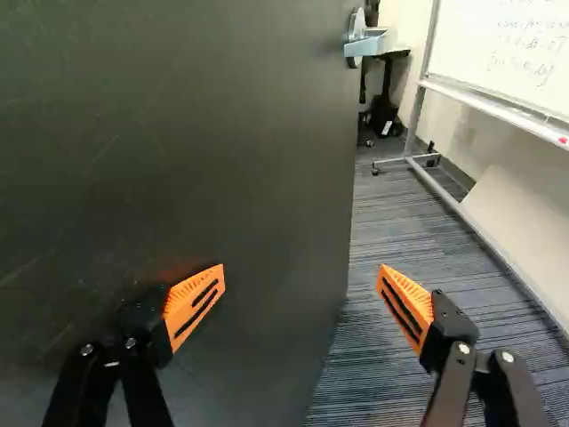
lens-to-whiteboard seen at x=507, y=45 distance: 805 millimetres.
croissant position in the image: Not found.
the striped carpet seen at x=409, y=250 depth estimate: 1211 millimetres.
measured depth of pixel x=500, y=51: 838 millimetres.
